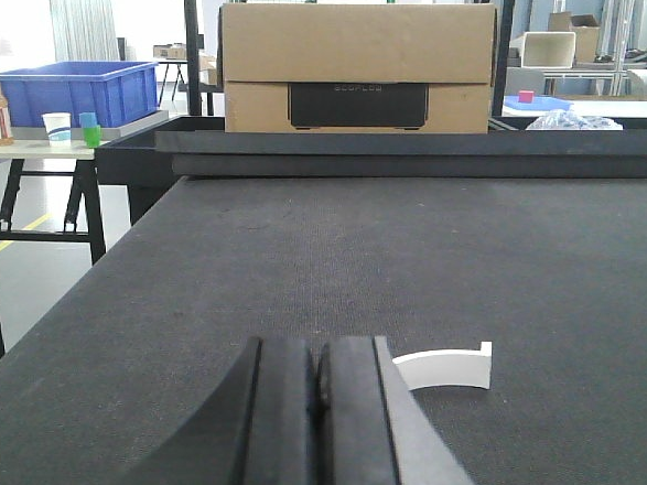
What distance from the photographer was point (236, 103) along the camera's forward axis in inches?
36.04

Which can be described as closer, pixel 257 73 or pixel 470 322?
pixel 470 322

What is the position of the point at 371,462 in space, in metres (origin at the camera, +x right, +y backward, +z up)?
(0.007, -0.077, -0.030)

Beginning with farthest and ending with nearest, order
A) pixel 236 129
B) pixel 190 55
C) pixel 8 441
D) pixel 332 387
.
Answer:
pixel 190 55, pixel 236 129, pixel 8 441, pixel 332 387

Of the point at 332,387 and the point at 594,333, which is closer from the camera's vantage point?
the point at 332,387

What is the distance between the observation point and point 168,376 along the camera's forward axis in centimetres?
40.4

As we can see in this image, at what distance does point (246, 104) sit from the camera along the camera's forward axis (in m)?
0.916

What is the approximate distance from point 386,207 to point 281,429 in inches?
28.29

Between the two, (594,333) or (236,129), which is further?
(236,129)

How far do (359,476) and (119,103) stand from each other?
1.524 metres

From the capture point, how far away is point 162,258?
0.611 meters

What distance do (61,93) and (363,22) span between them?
2.908 feet

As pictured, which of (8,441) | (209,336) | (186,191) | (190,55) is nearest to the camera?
(8,441)

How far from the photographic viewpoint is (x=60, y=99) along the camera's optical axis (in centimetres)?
137.8

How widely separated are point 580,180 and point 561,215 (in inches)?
8.23

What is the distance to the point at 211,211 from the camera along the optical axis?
2.534ft

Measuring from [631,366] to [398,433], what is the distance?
1.354 ft

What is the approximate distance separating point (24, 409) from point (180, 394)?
102 mm

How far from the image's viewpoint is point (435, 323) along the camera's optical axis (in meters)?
0.480

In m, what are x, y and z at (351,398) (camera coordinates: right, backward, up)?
(0.004, -0.090, -0.025)

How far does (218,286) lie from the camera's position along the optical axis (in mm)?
545

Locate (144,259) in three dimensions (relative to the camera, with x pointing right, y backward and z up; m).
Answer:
(-0.202, -0.611, -0.019)

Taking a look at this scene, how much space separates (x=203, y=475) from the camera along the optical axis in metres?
0.070
